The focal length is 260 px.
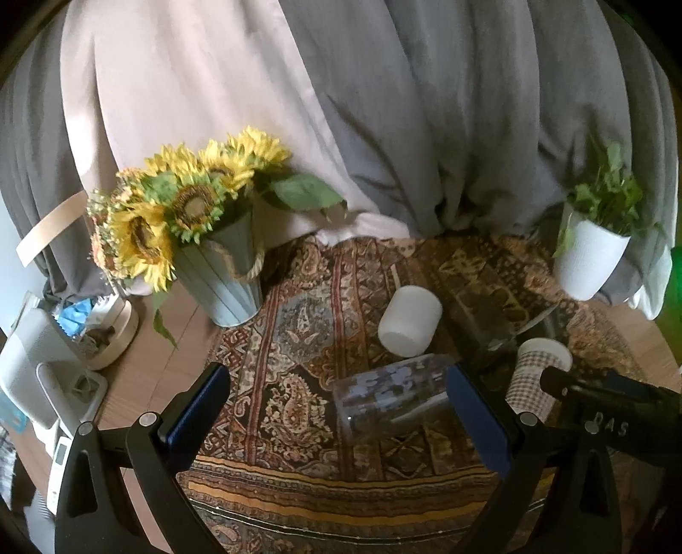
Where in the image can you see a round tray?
(107, 336)

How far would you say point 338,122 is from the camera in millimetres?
371

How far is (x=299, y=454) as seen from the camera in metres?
0.229

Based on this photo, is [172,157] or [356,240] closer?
[172,157]

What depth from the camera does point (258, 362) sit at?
12.97 inches

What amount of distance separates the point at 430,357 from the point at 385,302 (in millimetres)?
161

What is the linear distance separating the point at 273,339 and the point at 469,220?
39.6 cm

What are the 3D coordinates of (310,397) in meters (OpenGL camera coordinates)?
(-0.031, -0.124, -0.283)

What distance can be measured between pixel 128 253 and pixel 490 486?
0.439 metres

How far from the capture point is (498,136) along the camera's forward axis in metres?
0.273

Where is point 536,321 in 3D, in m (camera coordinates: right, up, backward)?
(0.243, -0.039, -0.252)

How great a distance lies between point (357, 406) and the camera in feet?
0.670

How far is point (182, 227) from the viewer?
0.680ft

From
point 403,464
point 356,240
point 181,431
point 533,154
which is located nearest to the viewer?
point 181,431

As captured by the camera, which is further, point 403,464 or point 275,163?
point 275,163

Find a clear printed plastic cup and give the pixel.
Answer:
(394, 396)

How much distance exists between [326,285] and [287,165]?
0.202m

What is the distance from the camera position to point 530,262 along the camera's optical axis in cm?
40.1

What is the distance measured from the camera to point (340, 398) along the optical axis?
0.211 metres

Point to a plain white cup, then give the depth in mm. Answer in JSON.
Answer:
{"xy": [408, 319], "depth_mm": 285}
